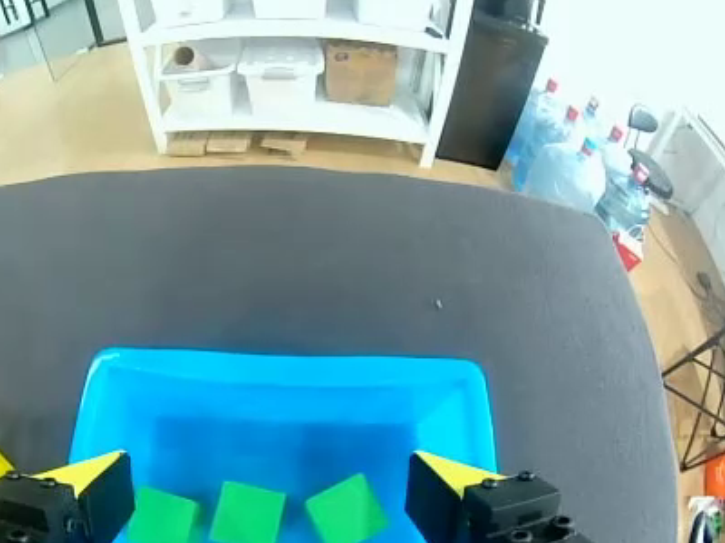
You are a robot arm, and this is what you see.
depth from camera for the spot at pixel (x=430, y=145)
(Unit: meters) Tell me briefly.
1.43m, roughly.
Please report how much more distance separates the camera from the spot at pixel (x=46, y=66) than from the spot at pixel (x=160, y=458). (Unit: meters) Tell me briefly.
I'd say 1.86m.
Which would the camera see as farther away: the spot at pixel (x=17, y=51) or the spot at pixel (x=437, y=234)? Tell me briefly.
The spot at pixel (x=17, y=51) is the more distant one.
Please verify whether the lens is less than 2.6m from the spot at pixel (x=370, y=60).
yes
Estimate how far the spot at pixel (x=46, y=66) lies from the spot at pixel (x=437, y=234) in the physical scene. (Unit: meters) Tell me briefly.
Straight line: 3.54m.
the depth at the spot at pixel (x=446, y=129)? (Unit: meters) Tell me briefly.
About 1.43m from the camera.
